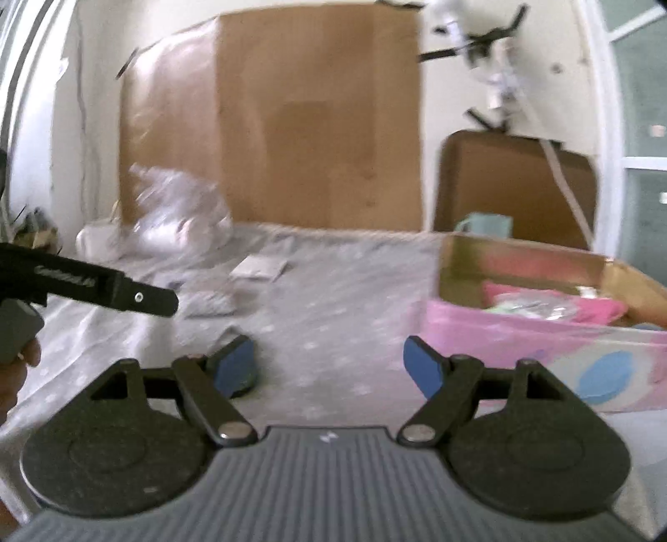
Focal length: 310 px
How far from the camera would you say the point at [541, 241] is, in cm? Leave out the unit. 50
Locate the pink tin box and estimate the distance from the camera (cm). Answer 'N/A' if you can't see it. [542, 346], 15cm
